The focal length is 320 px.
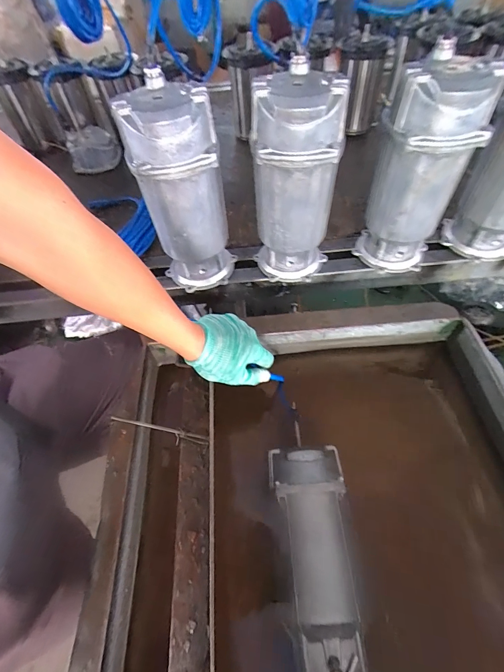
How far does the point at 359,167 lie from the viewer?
1123 mm

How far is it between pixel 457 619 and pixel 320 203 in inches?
24.54

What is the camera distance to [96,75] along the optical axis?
2.786ft

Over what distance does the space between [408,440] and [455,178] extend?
0.414 meters

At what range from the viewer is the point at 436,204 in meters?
0.498

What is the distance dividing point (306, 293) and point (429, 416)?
1.048ft

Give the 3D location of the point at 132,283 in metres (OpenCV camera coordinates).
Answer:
(-0.125, -0.055, 0.333)

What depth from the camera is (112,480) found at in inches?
17.08

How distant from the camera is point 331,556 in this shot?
1.492 ft

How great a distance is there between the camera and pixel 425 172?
0.464 meters

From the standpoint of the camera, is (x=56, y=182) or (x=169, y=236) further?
(x=169, y=236)

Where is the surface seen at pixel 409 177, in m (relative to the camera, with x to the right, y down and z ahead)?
(0.236, -0.238, 0.479)

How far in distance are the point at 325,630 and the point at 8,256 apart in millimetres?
555

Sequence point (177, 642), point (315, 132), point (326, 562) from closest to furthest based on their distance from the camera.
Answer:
point (177, 642)
point (315, 132)
point (326, 562)

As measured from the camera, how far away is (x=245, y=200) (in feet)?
2.492

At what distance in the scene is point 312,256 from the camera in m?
0.626

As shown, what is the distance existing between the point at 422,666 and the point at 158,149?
2.517ft

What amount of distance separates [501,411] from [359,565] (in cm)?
31.7

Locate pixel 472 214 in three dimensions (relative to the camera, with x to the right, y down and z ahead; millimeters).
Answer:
(409, -225, 592)

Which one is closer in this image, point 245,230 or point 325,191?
point 325,191

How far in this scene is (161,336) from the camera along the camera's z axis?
1.289 feet

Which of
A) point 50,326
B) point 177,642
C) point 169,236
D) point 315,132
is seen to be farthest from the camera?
point 50,326

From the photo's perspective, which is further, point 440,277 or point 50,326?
point 50,326
